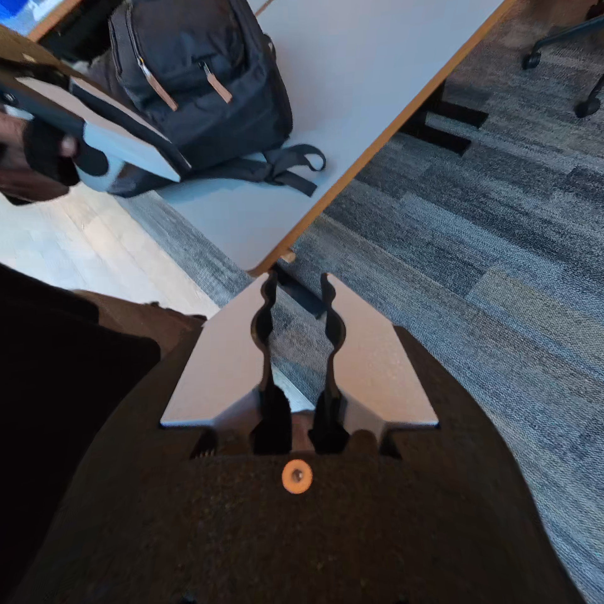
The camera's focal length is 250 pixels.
Along the camera's viewing axis, the point at [59, 347] is 7.9 in out.
The estimated depth of the point at [74, 277] from the camera is 66.4 in.
In terms of distance to the camera, between the point at [443, 502] and the point at [79, 258] the larger belongs to the point at [79, 258].
Looking through the camera, the point at [367, 135] is about 18.6 in away.
